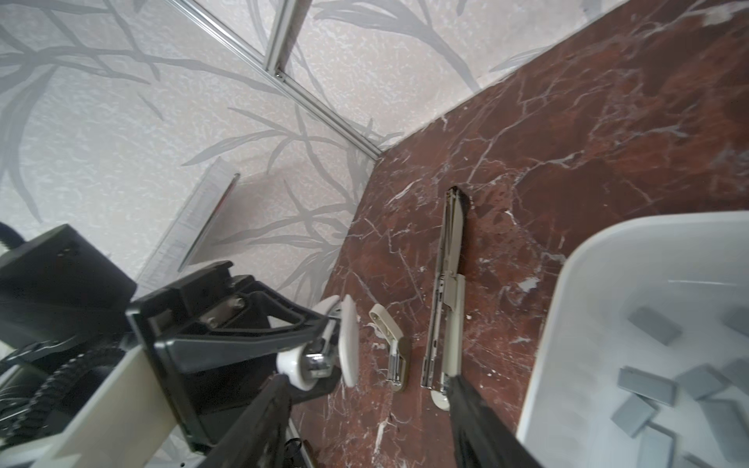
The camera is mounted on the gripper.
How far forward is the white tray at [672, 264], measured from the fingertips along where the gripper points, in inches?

3.7 inches.

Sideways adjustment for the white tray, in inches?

8.6 inches right.

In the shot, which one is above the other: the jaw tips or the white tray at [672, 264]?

The white tray at [672, 264].

